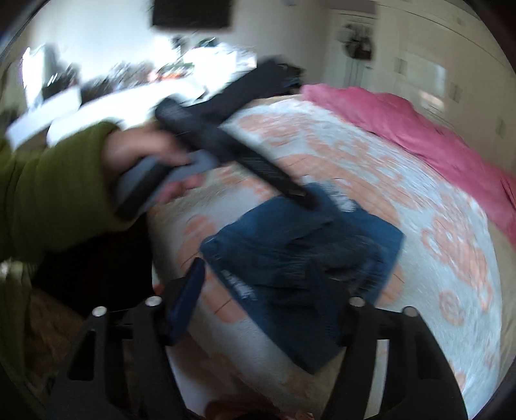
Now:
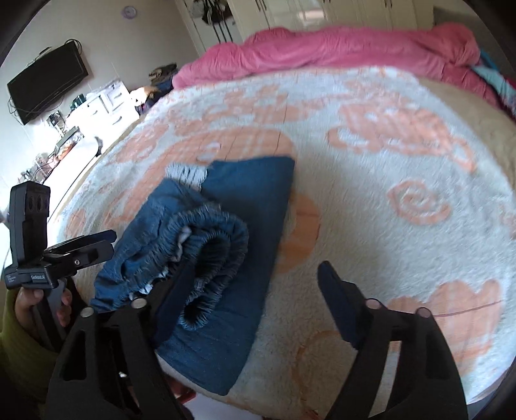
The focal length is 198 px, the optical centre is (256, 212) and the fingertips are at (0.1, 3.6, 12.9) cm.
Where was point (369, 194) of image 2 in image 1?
[431, 287]
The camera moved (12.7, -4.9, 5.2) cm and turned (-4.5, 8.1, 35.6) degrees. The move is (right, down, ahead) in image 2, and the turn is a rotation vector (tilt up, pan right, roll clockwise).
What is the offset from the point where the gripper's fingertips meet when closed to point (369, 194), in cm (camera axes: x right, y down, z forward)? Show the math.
In image 1: (431, 287)
Lens distortion: too large to triangulate
Estimated depth ≈ 17.4 cm
Right of the camera ≈ 11.3 cm
Down from the camera ≈ -1.8 cm
From the fingertips = (right, down, depth) - fingertips = (11.3, -1.8, 17.4) - (0.1, 3.6, 12.9) = (11.2, -5.4, 4.5) cm
Between the fingers? no
